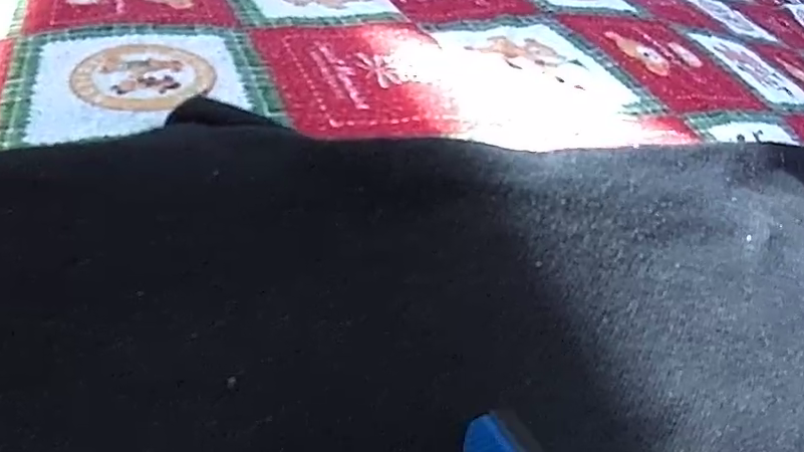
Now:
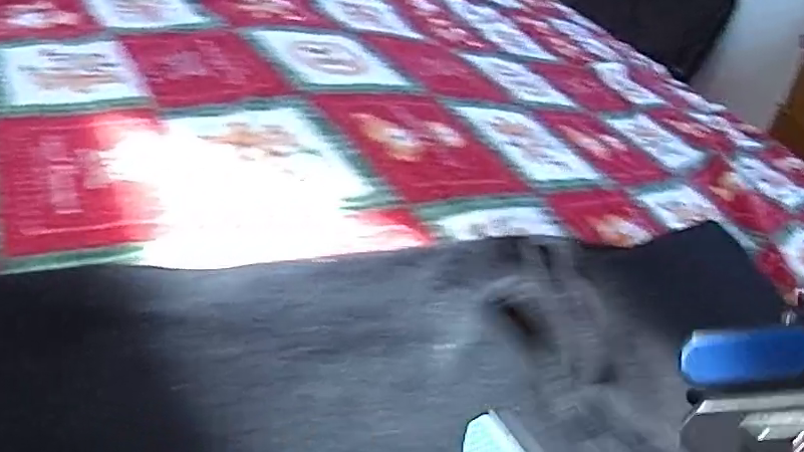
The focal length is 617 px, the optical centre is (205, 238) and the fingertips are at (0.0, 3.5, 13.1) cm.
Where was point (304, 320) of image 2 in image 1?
[631, 203]
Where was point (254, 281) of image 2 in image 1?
[581, 163]
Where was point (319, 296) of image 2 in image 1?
[638, 181]
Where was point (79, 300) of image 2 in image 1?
[424, 170]
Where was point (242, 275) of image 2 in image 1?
[568, 157]
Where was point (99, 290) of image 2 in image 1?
[444, 160]
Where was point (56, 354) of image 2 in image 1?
[401, 226]
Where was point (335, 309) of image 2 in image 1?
[653, 195]
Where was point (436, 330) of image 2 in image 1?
[737, 224]
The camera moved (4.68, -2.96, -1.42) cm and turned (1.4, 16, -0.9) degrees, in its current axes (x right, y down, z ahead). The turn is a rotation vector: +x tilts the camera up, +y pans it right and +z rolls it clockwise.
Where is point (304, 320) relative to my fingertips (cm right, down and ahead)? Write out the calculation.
Match in image 1: (631, 203)
Lens distortion: too large to triangulate
Depth by eye ≈ 18.7 cm
Right of the camera = (x − centre x) × depth / focal length = (304 − 205) × 18.7 / 617 = 3.0 cm
Down from the camera = (y − centre y) × depth / focal length = (320 − 238) × 18.7 / 617 = 2.5 cm
Offset = (right, down, depth) − fingertips = (3.0, 2.5, 18.7) − (0.0, 3.5, 13.1) = (3.0, -1.0, 5.6) cm
Between the fingers? no
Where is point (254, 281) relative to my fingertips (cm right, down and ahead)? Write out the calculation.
Match in image 1: (581, 163)
Lens distortion: too large to triangulate
Depth by eye ≈ 19.1 cm
Right of the camera = (x − centre x) × depth / focal length = (254 − 205) × 19.1 / 617 = 1.5 cm
Down from the camera = (y − centre y) × depth / focal length = (281 − 238) × 19.1 / 617 = 1.3 cm
Offset = (right, down, depth) − fingertips = (1.5, 1.3, 19.1) − (0.0, 3.5, 13.1) = (1.5, -2.2, 6.0) cm
Between the fingers? no
